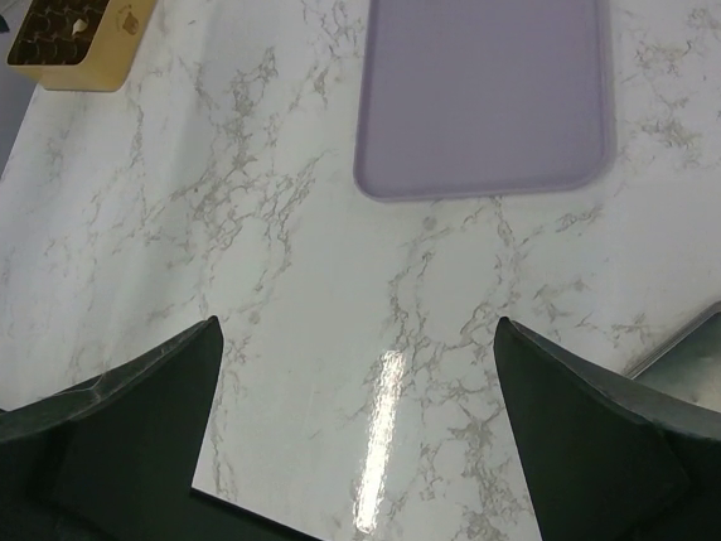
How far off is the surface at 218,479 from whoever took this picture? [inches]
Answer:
18.1 inches
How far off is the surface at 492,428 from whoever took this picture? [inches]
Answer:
14.9 inches
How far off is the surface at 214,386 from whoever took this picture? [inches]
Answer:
5.6 inches
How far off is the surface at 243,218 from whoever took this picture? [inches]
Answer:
20.6 inches
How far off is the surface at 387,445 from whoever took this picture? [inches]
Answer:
16.0 inches
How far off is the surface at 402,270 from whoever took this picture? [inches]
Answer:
17.3 inches
